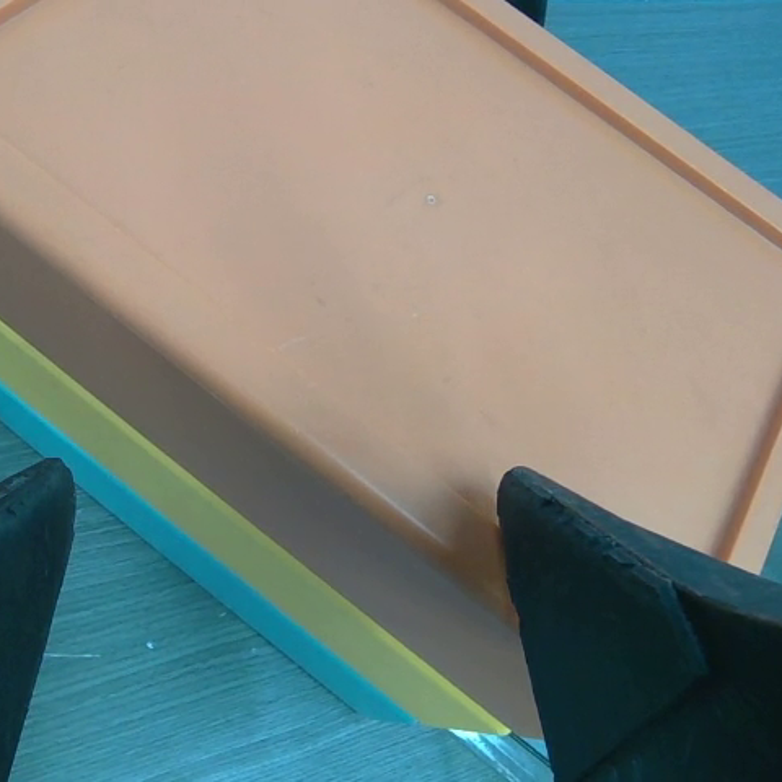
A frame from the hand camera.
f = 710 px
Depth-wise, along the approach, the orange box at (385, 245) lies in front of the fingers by 6 centimeters.
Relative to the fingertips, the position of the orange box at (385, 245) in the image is higher.
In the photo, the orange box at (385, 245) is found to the right of the gripper.
